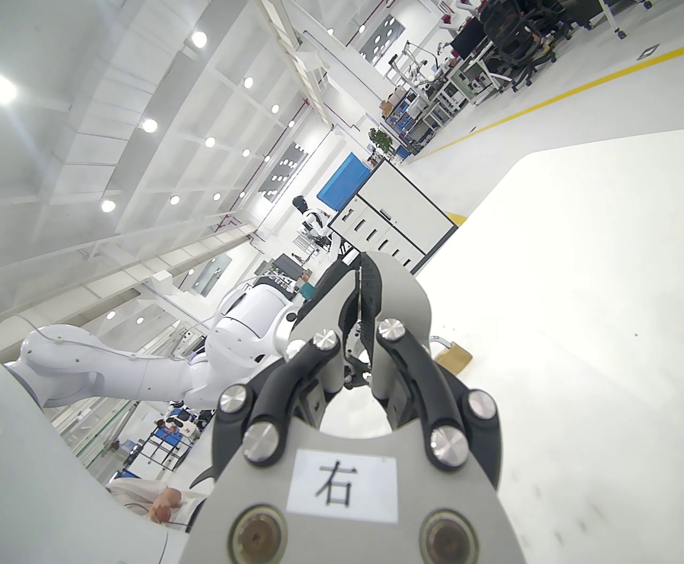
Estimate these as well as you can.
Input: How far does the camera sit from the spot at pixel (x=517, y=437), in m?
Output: 0.207
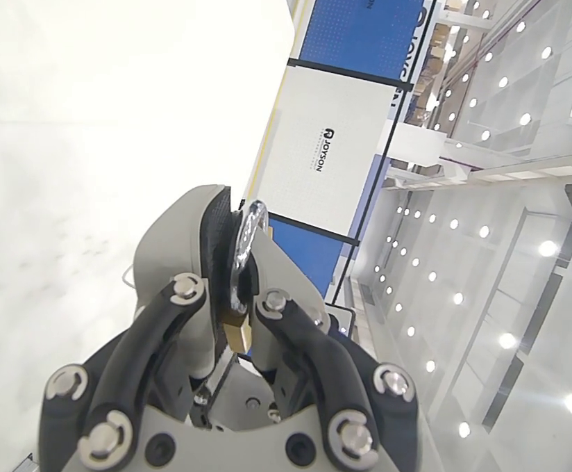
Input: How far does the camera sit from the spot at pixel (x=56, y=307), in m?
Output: 0.253
